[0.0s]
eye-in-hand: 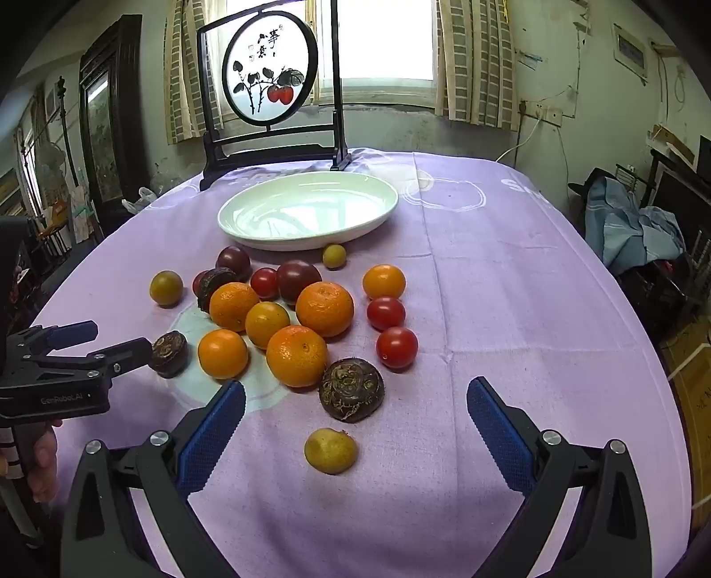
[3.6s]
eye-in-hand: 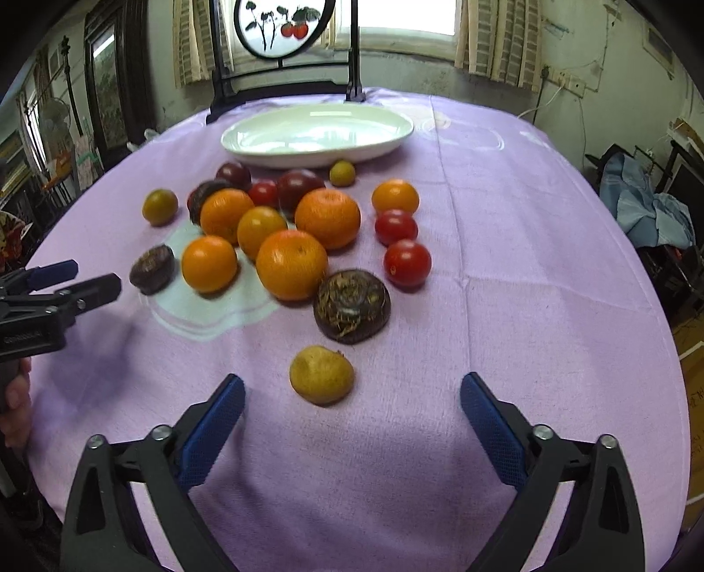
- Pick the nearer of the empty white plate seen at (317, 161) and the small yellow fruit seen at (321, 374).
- The small yellow fruit, by the look of it.
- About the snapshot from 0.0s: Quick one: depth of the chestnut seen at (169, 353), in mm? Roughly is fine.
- The depth is 177 mm.
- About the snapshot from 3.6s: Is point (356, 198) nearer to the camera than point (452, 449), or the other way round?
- Going with point (452, 449).
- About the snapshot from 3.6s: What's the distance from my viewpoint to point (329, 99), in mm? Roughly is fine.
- That's 488 mm.
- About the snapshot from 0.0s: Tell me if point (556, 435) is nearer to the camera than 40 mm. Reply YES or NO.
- NO
